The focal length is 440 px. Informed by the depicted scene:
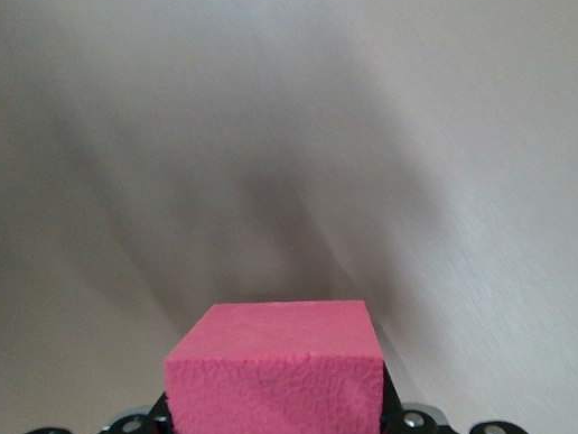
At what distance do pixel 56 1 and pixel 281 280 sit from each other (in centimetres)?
17.2

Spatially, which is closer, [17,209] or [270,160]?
[270,160]

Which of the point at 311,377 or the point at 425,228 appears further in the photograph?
the point at 425,228

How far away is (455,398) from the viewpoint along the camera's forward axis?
7.12 inches

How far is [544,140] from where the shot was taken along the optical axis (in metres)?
0.172

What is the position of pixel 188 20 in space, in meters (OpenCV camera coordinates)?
(-0.046, -0.090, 0.201)

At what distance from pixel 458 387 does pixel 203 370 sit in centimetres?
12.1

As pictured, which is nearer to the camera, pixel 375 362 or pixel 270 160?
pixel 375 362

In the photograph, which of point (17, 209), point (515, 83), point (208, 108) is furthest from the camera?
point (17, 209)

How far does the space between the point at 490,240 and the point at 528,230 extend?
16 millimetres

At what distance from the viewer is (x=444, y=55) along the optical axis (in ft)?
0.587

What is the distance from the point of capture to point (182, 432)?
0.116 metres

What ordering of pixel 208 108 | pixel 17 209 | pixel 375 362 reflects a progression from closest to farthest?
pixel 375 362 → pixel 208 108 → pixel 17 209

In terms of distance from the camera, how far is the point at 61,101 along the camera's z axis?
21.5 centimetres

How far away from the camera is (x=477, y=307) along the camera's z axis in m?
0.178

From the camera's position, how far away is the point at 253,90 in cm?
19.6

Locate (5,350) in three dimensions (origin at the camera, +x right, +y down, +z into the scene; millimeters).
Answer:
(-142, 67, 224)

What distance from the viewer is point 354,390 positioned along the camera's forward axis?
0.111m

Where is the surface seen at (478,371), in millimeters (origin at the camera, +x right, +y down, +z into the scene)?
(81, 66, 179)

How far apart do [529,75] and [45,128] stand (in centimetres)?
22.3

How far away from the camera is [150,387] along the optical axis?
0.685ft

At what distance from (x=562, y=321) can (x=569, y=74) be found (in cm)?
10.1

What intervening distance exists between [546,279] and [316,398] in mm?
118
